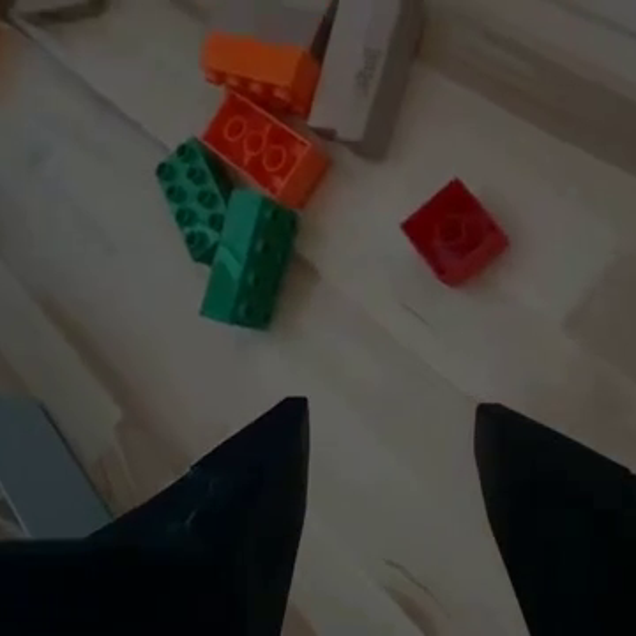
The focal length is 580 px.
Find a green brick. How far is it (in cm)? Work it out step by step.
Position in the image: (195, 184)
Endpoints: (171, 213), (229, 187)
Span in pixels = sqrt((229 - 171)^2 + (213 - 187)^2) = 64 px
True span ≈ 3.4 cm
Distance from the camera = focal length * true span / span in pixels = 580 * 3.4 / 64 = 30.8 cm
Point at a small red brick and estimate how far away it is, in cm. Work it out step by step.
Position in the image: (458, 239)
Endpoints: (428, 203), (483, 269)
Span in pixels = sqrt((483 - 428)^2 + (269 - 203)^2) = 86 px
True span ≈ 3.7 cm
Distance from the camera = focal length * true span / span in pixels = 580 * 3.7 / 86 = 25.0 cm
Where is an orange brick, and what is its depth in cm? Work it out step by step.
Position in the image: (274, 156)
Endpoints: (247, 177), (281, 123)
Span in pixels = sqrt((281 - 247)^2 + (177 - 123)^2) = 64 px
True span ≈ 3.2 cm
Distance from the camera = focal length * true span / span in pixels = 580 * 3.2 / 64 = 29.0 cm
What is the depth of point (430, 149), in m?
0.27
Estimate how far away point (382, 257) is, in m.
0.28
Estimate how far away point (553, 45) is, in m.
0.25
